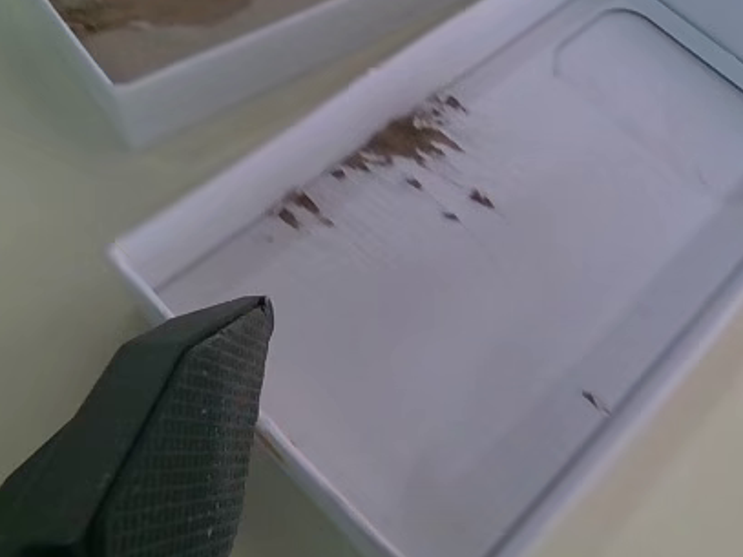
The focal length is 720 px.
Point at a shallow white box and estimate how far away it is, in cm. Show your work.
Location: (495, 273)
Edges: (362, 77), (684, 373)
Span in pixels = sqrt((684 - 362)**2 + (373 - 77)**2) = 437 px
Physical span ~ 11.4 cm
Distance = focal length * physical span / span in pixels = 720 * 11.4 / 437 = 18.8 cm
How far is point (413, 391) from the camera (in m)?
0.179
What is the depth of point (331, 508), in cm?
15.0
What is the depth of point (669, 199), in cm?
21.9
